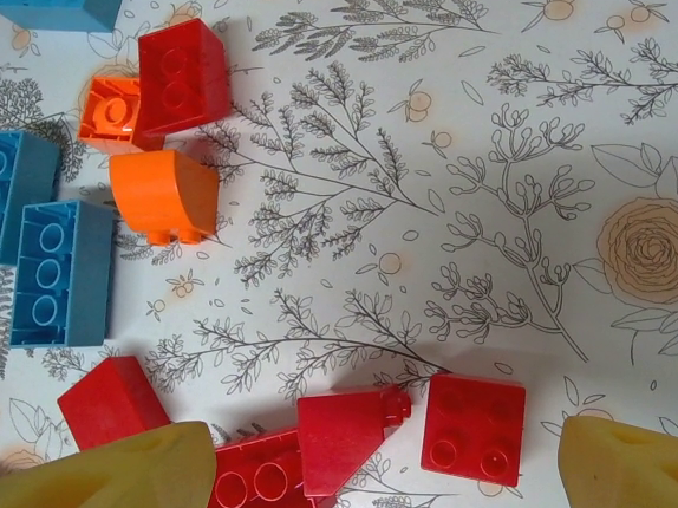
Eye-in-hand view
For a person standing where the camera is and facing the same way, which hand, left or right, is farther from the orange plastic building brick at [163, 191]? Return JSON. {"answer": "right"}
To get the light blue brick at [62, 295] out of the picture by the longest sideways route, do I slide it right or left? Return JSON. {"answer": "right"}
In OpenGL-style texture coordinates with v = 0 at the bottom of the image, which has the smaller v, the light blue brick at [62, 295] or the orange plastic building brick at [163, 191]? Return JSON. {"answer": "the light blue brick"}
